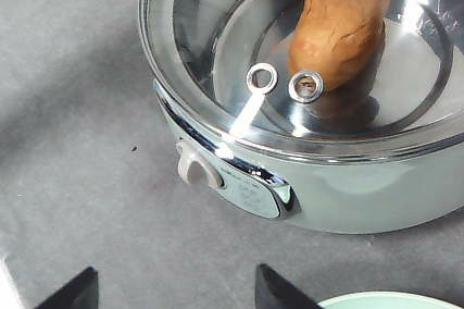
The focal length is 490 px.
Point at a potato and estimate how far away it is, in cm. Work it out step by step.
Pixel: (340, 31)
Edge pixels: (303, 11), (383, 36)
Span in pixels = sqrt((383 - 303)**2 + (36 - 11)**2) = 84 px
Real span ~ 5.4 cm
Depth = focal length * real span / span in pixels = 490 * 5.4 / 84 = 31.5 cm
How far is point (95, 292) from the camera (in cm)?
12.0
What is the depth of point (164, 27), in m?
0.309
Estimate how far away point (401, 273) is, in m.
0.327
